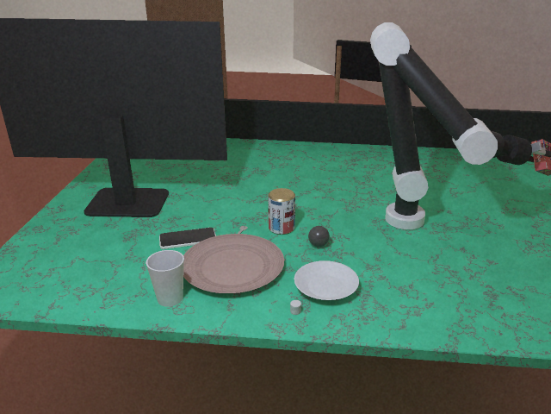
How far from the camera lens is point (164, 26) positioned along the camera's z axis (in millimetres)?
1349

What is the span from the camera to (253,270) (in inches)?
50.92

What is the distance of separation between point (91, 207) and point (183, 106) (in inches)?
16.43

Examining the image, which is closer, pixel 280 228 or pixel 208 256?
pixel 208 256

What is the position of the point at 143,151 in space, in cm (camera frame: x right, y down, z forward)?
(-37.8, -15.9, 152.1)

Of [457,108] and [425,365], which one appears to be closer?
[457,108]

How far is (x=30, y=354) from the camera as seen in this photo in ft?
6.61

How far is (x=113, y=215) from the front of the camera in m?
1.53

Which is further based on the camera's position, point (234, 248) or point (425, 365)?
point (425, 365)

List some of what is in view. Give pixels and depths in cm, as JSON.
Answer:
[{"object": "plate", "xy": [326, 280], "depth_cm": 125.3}, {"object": "box", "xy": [546, 161], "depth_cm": 135.1}, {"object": "can", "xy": [281, 210], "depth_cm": 140.4}, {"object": "phone", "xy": [185, 237], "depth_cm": 142.1}]

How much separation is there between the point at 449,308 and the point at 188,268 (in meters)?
0.62

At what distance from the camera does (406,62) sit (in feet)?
4.05

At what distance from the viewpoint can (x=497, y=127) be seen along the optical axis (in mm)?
1918

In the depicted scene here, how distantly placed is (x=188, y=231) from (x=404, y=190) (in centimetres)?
60.0

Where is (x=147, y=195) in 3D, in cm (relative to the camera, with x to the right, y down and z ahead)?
(-39.3, -3.6, 163.3)

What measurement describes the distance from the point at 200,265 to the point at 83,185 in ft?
2.06

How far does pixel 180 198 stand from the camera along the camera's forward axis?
64.32 inches

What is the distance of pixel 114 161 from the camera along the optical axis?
151.2 centimetres
